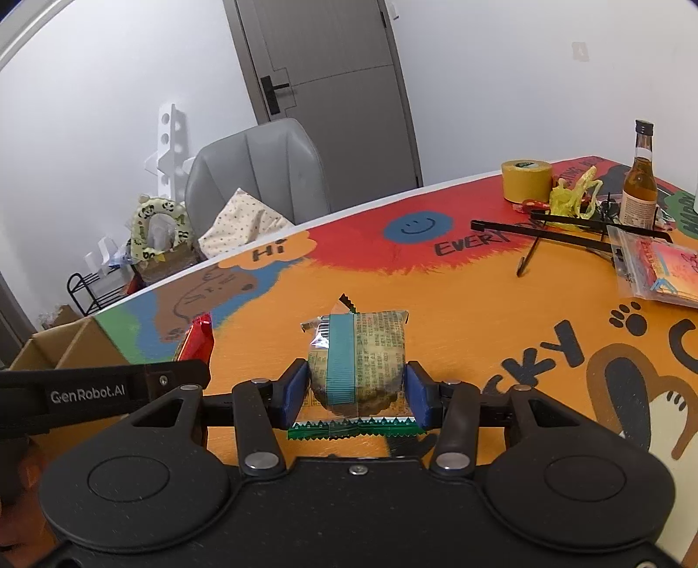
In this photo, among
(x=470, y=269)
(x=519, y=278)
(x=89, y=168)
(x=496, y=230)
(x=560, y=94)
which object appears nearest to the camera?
(x=519, y=278)

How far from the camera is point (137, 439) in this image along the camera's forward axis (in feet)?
0.179

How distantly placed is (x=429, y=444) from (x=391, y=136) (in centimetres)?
188.8

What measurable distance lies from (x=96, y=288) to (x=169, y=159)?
1.120 meters

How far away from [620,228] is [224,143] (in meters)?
1.080

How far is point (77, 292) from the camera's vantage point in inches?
66.42

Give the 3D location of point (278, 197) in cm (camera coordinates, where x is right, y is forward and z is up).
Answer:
(-25.3, 99.1, 29.1)

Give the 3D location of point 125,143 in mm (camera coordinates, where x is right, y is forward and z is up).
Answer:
(-1346, 1399, 842)

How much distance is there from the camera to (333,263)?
394mm

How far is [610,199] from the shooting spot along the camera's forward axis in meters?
0.333

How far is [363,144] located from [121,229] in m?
1.594

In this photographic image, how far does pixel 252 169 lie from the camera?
3.175ft

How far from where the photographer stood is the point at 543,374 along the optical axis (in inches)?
7.89

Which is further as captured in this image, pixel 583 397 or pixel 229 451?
pixel 229 451

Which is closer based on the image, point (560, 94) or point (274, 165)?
point (560, 94)

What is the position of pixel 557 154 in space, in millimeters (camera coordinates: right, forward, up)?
(571, 749, 385)

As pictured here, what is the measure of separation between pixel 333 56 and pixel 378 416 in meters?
1.890

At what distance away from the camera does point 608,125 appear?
520mm

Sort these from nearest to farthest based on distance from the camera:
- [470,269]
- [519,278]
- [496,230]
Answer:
1. [519,278]
2. [470,269]
3. [496,230]

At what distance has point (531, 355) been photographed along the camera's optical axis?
21.7 cm

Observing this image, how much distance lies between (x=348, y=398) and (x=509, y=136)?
1123 millimetres

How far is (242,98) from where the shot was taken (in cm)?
148.2

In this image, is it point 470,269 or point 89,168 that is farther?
point 89,168
